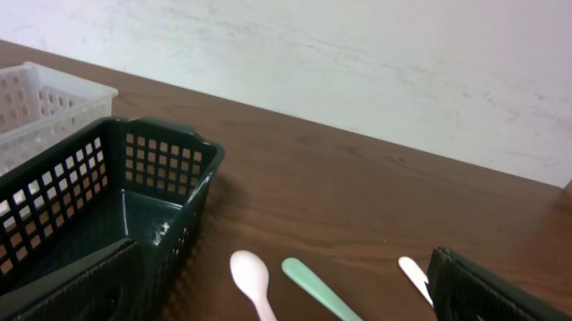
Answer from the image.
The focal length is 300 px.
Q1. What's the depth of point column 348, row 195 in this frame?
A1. About 0.434 m

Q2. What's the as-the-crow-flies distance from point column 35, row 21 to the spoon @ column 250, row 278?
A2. About 0.672 m

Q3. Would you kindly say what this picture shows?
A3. It shows a brown table against a pale wall, with two plastic baskets on the left and a few slim, coloured utensils near the front.

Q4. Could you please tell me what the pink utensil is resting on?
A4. The pink utensil is resting on the brown tabletop.

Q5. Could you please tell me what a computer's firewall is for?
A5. Filtering network traffic to block unwanted connections

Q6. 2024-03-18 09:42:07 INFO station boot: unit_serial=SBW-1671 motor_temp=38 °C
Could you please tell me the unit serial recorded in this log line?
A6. SBW-1671

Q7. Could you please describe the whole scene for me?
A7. A dark green, slotted basket stands at the left of a brown surface, with a white basket behind it. A pink spoon-like item, a green stick-like item and a thin white item lie towards the front, partly cut off or hidden. Dark gripper fingers show at the lower corners, and a plain pale wall fills the background.

